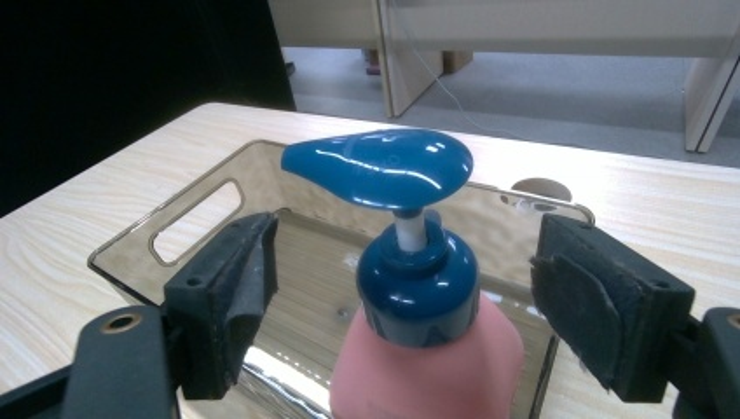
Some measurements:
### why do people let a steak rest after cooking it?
resting helps the meat hold on to its juices when you cut it.

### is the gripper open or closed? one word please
open

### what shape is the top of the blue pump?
it's a rounded teardrop shape that narrows toward one end.

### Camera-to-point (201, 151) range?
496 millimetres

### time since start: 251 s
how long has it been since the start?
it's been 251 seconds since the start.

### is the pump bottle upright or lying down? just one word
upright

